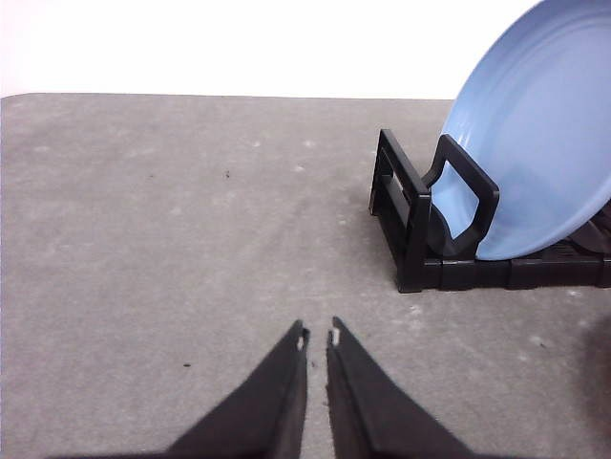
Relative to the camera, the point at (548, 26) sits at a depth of 33.3 centimetres.
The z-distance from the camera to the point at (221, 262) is 33.5 centimetres.
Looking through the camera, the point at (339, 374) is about 9.5 centimetres away.
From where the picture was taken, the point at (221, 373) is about 24.8 centimetres away.
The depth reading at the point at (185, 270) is 32.5 centimetres.
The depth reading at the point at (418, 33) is 67.5 centimetres.
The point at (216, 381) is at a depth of 24.4 centimetres.
